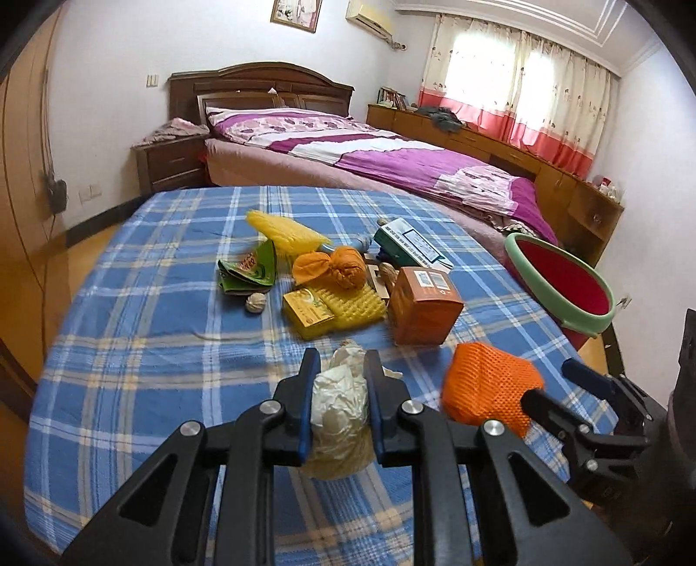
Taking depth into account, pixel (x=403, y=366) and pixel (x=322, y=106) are 2.870 metres apart.
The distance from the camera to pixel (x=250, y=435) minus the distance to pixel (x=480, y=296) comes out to -0.227 metres.
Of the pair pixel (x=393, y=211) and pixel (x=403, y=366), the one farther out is pixel (x=393, y=211).
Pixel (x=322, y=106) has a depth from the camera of 2.297 metres.
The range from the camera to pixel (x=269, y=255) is 0.253 metres.
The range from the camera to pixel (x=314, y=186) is 1.032 metres.
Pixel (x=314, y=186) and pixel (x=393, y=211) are 0.680 metres apart.
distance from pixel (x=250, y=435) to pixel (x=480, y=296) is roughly 0.296 metres
